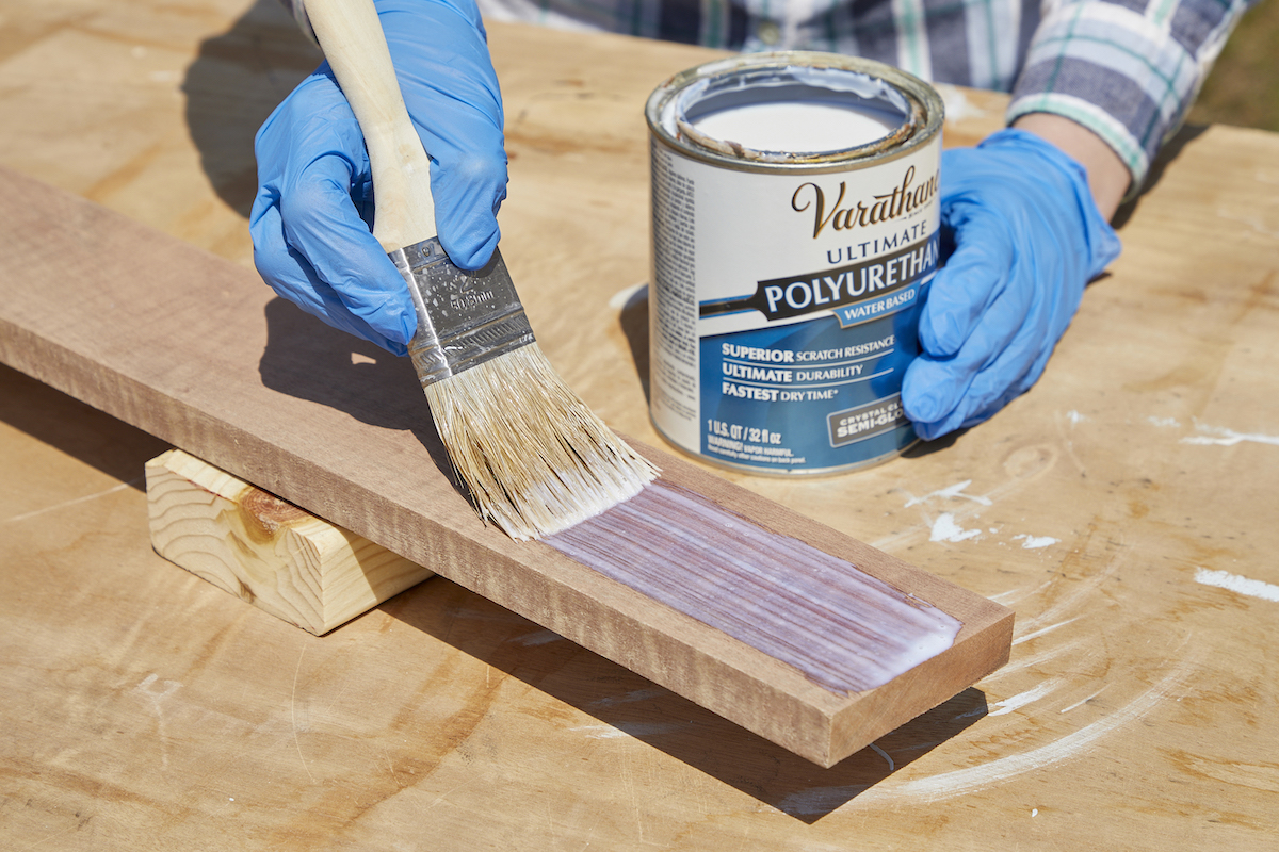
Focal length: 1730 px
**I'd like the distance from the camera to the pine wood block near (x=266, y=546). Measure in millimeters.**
It's about 588 mm away.

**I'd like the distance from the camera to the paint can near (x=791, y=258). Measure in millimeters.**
It's about 582 mm away.

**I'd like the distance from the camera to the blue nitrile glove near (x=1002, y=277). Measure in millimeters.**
It's about 677 mm away.

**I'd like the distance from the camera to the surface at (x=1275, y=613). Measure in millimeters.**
It's about 582 mm away.

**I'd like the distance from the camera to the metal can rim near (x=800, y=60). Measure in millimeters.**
It's about 635 mm away.

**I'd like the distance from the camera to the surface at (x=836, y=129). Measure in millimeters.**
It's about 615 mm away.

